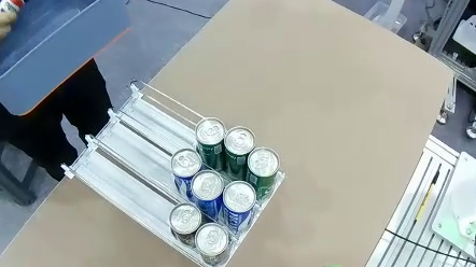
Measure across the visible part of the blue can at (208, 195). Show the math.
True size ≈ 4.3 cm
Edge pixels: (193, 195), (221, 195)
Size in the image = 221 - 193 = 28 px
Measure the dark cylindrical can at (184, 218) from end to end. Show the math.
True size ≈ 5.9 cm
Edge pixels: (179, 239), (189, 204)
Size in the image = √((189 - 179)² + (239 - 204)²) = 36 px
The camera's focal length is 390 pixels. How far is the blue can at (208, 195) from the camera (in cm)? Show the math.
Depth = focal length · true size / size in the image = 390 · 4.3 / 28 = 59.9 cm
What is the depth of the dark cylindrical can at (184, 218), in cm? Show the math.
Depth = focal length · true size / size in the image = 390 · 5.9 / 36 = 63.9 cm
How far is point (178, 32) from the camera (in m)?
2.122
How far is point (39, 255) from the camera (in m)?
0.704
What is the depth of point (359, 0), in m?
2.161
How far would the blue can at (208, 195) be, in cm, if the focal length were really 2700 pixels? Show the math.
Depth = focal length · true size / size in the image = 2700 · 4.3 / 28 = 414.6 cm
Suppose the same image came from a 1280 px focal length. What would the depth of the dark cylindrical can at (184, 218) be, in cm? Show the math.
Depth = focal length · true size / size in the image = 1280 · 5.9 / 36 = 209.8 cm
